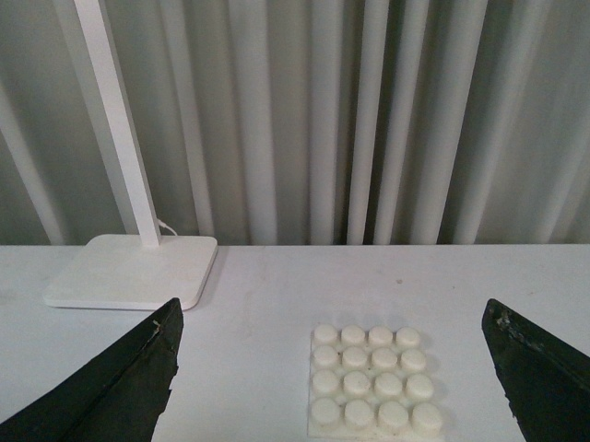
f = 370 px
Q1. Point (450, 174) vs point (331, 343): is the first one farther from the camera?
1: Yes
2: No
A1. 1

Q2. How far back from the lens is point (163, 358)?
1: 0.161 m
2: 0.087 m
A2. 2

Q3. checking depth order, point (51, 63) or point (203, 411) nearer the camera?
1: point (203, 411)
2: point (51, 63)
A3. 1

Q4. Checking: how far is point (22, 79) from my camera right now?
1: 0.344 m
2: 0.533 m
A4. 2

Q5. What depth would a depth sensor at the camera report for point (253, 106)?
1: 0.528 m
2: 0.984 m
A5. 1

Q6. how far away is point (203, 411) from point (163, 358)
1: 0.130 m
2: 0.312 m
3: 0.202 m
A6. 2

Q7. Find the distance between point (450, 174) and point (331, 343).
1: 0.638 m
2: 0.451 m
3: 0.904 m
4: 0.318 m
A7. 4

